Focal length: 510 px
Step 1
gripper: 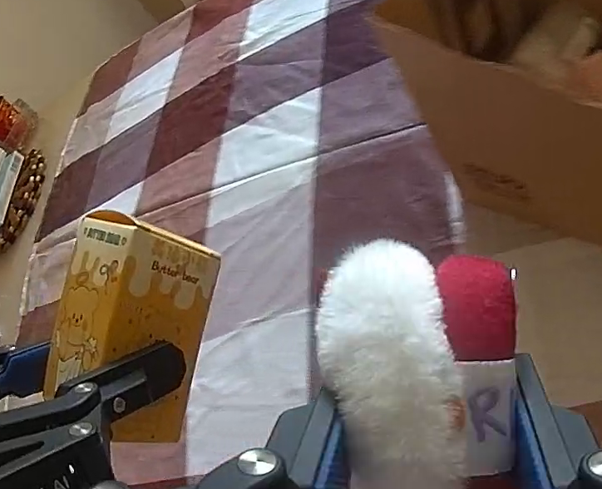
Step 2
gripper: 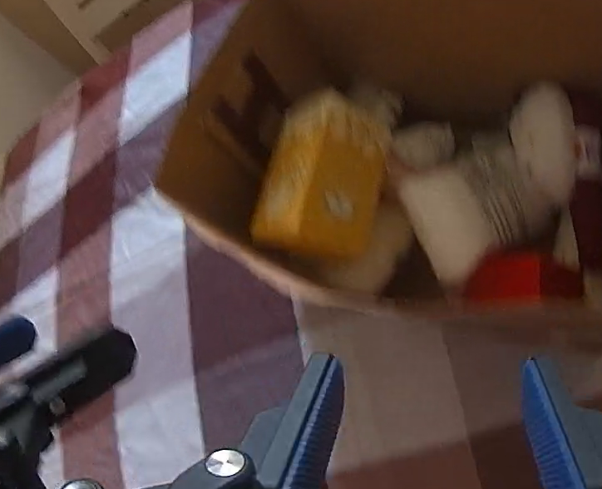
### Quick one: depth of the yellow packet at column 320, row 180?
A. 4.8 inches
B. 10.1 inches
B

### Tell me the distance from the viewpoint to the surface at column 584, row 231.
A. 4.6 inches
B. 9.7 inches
B

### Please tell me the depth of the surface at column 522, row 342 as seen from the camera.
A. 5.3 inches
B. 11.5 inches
B

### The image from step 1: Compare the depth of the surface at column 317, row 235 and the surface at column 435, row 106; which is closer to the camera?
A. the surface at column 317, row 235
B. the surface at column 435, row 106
B

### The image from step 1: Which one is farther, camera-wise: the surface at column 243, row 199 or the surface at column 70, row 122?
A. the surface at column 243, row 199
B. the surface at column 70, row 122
B

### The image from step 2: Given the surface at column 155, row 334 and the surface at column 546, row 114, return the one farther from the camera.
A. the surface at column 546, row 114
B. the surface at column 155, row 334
B

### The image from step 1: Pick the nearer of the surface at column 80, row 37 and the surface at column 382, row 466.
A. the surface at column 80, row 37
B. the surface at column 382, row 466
B

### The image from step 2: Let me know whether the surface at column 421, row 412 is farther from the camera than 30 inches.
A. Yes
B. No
B

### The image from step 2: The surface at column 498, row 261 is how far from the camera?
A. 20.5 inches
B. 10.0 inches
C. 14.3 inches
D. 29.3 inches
B

